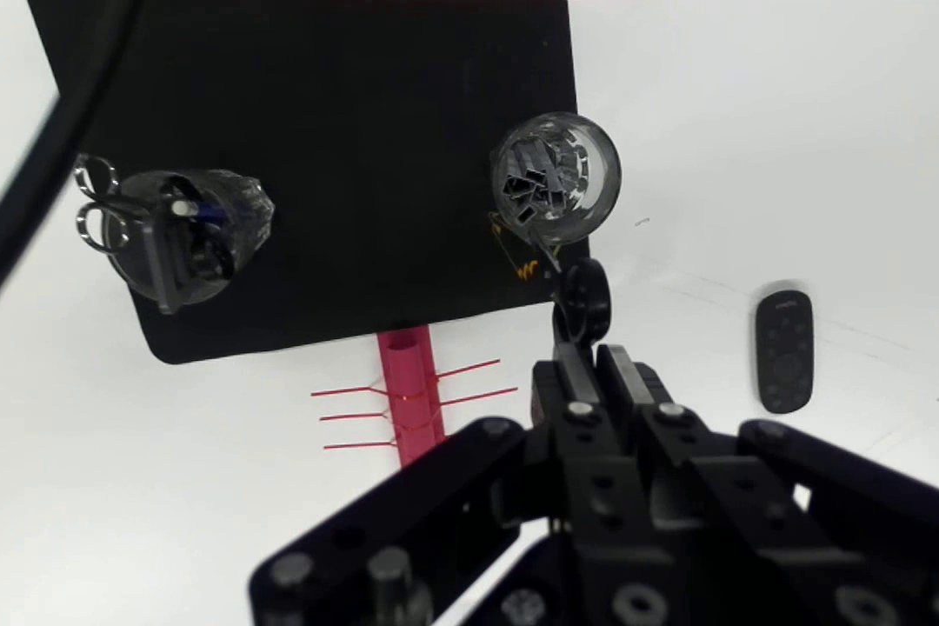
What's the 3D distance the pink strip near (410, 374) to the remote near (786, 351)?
roughly 33.5 cm
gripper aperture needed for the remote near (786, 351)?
roughly 5.4 cm
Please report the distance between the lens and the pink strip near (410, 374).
roughly 51.9 cm
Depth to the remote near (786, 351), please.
roughly 56.6 cm
